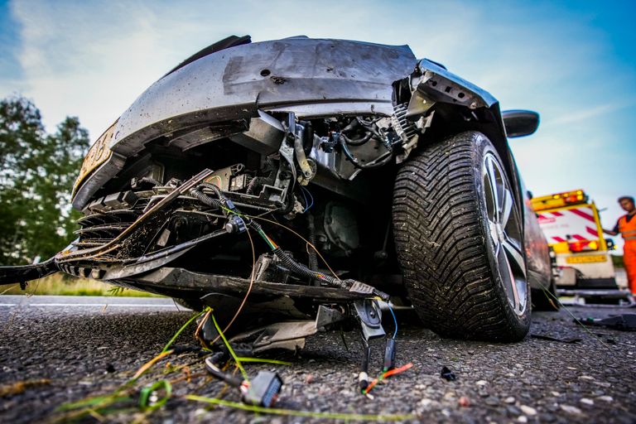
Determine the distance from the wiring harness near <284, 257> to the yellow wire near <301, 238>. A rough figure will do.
About 22 cm.
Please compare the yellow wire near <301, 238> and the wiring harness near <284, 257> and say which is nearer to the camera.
The wiring harness.
